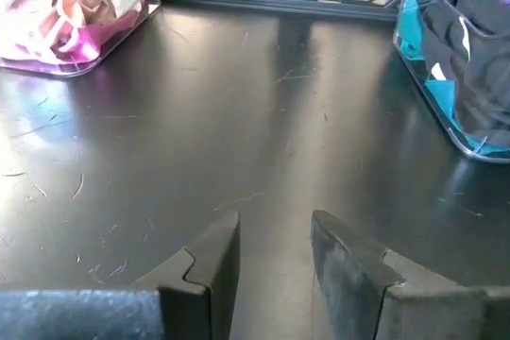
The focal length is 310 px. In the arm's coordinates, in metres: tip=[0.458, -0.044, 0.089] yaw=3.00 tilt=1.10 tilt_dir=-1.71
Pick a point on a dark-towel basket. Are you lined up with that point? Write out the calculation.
Dark-towel basket: at (480, 85)
Going straight down, the gripper lands at: (271, 315)
Error right in the picture ≈ 0.166 m
Error up in the picture ≈ 0.149 m
Picture right, in the arm's axes = (cos(yaw), sin(yaw)) = (cos(3.00), sin(3.00)) = (-0.990, 0.141)
Picture up, in the arm's axes = (-sin(yaw), cos(yaw)) = (-0.141, -0.990)
Move = error right × picture right + error up × picture up = 0.166 × (-0.990, 0.141) + 0.149 × (-0.141, -0.990) = (-0.185, -0.124) m
New position = tip + move = (0.458, -0.044) + (-0.185, -0.124) = (0.273, -0.168) m
Distance to move = √((-0.185)² + (-0.124)²) = 0.223 m
Lined up (within 0.02 m)? 0.223 ≥ 0.02, so no
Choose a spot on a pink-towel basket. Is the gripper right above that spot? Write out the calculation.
Pink-towel basket: at (60, 33)
Going straight down, the gripper lands at: (271, 315)
Error right in the picture ≈ -0.219 m
Error up in the picture ≈ 0.274 m
Picture right, in the arm's axes = (cos(yaw), sin(yaw)) = (cos(3.00), sin(3.00)) = (-0.990, 0.141)
Picture up, in the arm's axes = (-sin(yaw), cos(yaw)) = (-0.141, -0.990)
Move = error right × picture right + error up × picture up = -0.219 × (-0.990, 0.141) + 0.274 × (-0.141, -0.990) = (0.178, -0.302) m
New position = tip + move = (0.458, -0.044) + (0.178, -0.302) = (0.636, -0.346) m
Distance to move = √(0.178² + (-0.302)²) = 0.351 m
Lined up (within 0.02 m)? 0.351 ≥ 0.02, so no
